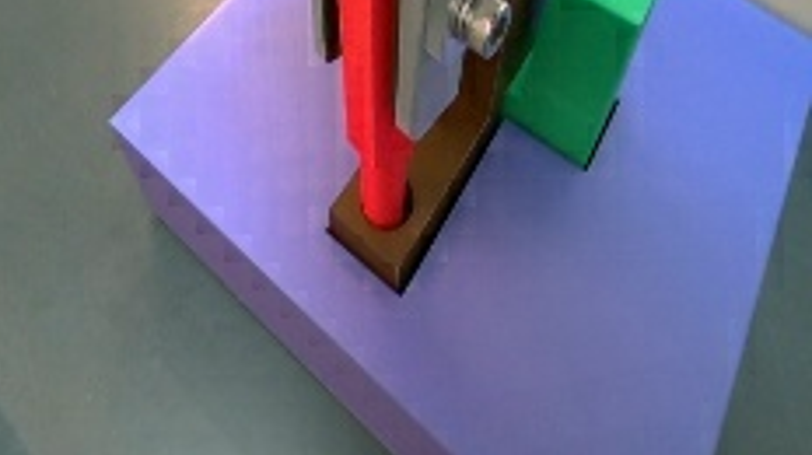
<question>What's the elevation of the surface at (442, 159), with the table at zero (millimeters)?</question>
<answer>approx. 63 mm</answer>
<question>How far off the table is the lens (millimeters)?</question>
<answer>approx. 227 mm</answer>
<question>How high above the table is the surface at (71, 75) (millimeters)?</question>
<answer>approx. 0 mm</answer>
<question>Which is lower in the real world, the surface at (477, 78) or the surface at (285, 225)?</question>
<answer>the surface at (285, 225)</answer>
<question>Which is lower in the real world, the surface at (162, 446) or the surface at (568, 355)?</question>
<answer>the surface at (162, 446)</answer>
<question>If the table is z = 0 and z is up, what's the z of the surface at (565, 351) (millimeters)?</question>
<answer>approx. 53 mm</answer>
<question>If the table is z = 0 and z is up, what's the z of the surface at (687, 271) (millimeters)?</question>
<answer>approx. 53 mm</answer>
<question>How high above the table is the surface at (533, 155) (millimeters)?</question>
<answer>approx. 53 mm</answer>
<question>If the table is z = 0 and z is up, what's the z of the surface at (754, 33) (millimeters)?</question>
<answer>approx. 53 mm</answer>
